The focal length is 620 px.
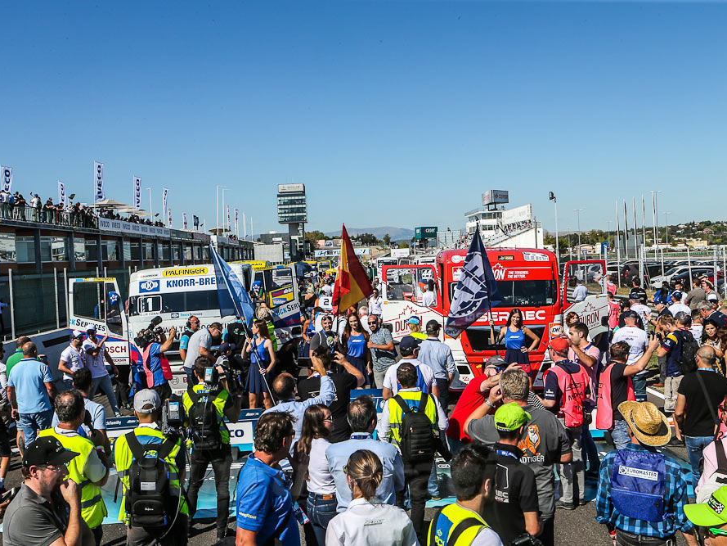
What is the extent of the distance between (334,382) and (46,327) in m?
13.1

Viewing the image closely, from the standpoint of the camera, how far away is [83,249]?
38798mm

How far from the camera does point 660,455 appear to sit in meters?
4.05

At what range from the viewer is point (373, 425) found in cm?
507

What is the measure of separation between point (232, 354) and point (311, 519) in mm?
5954

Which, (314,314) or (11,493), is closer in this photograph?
(11,493)

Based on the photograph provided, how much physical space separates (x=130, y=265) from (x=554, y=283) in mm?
38104

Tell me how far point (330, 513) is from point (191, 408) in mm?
2007

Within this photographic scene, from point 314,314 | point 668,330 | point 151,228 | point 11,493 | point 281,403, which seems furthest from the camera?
point 151,228

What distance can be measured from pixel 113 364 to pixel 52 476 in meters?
8.34

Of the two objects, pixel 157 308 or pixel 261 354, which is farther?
pixel 157 308

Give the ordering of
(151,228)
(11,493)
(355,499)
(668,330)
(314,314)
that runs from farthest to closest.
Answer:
(151,228) > (314,314) > (668,330) > (11,493) > (355,499)

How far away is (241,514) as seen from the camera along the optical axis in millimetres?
3725

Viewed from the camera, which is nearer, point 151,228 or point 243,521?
point 243,521

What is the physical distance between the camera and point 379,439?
6097 mm

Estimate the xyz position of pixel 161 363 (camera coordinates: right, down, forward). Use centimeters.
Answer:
(-334, 150, 1023)

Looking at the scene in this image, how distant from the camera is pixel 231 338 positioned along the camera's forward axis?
13.2 meters

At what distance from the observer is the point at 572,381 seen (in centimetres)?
669

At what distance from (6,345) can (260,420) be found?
1219cm

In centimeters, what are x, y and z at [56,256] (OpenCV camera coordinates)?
(-1754, -93, 3517)

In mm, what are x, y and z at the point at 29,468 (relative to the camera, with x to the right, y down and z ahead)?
(-1853, 1085, 3421)

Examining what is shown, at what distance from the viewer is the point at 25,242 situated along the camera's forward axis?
32049 millimetres

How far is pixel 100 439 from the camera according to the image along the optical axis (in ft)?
17.4
